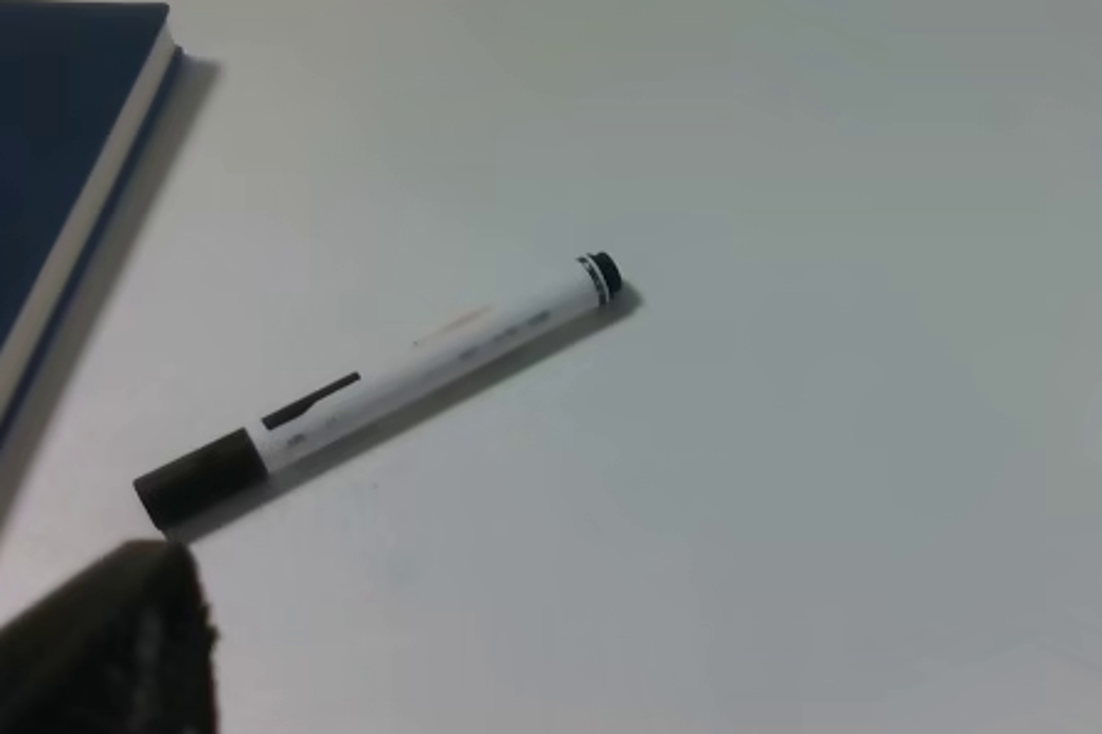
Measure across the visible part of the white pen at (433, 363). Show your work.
True span ~ 14.2 cm
Endpoints: (147, 507), (616, 271)
Span in pixels = sqrt((616 - 147)**2 + (507 - 271)**2) = 525 px
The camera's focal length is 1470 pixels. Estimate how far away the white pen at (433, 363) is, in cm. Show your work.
Depth = focal length * true span / span in pixels = 1470 * 14.2 / 525 = 39.8 cm
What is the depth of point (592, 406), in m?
0.42
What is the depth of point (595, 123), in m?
0.49
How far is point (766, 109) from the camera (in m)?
0.50
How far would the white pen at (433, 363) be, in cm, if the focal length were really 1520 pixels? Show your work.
Depth = focal length * true span / span in pixels = 1520 * 14.2 / 525 = 41.1 cm
